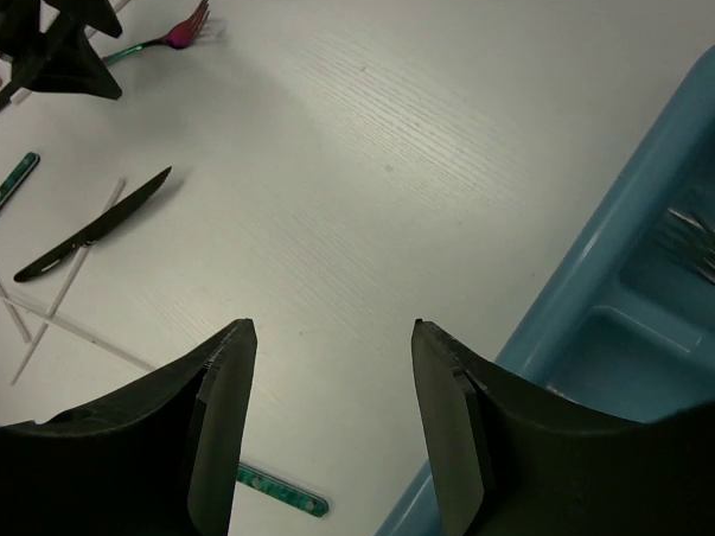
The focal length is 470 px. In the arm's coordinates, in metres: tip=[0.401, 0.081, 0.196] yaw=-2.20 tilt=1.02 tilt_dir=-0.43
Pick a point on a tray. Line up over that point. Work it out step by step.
Tray: at (602, 304)
Where the gripper would land: (419, 327)
Gap right in the image ≈ 0.104 m
Gap up in the image ≈ 0.012 m
Image right, in the arm's axes = (cos(yaw), sin(yaw)) = (cos(-2.20), sin(-2.20)) = (-0.589, -0.808)
Image up, in the arm's axes = (-sin(yaw), cos(yaw)) = (0.808, -0.589)
Move = gap right * image right + gap up * image up = 0.104 * (-0.589, -0.808) + 0.012 * (0.808, -0.589) = (-0.052, -0.091) m
Target = tip + move = (0.401, 0.081) + (-0.052, -0.091) = (0.349, -0.010) m
Length of the move = sqrt((-0.052)^2 + (-0.091)^2) = 0.105 m
Already lined up (within 0.02 m)? 0.105 >= 0.02, so no
